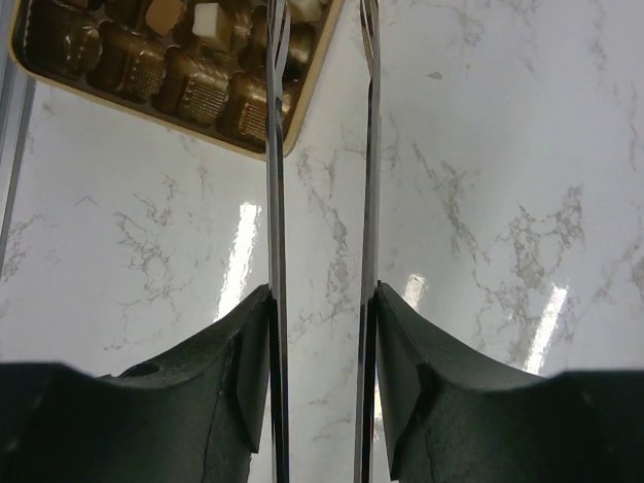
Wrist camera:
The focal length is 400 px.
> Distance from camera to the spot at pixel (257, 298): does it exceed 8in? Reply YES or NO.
NO
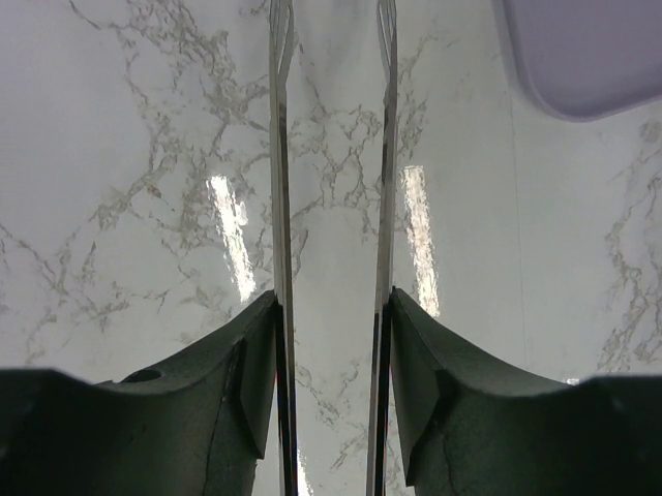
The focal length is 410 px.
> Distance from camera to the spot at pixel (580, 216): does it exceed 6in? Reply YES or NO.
YES
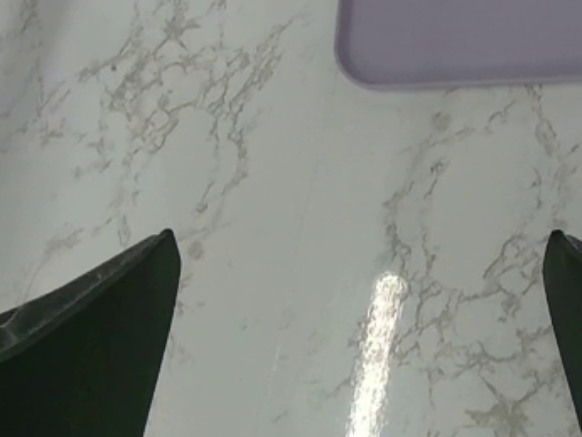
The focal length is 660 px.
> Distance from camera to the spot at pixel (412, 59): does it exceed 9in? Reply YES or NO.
YES
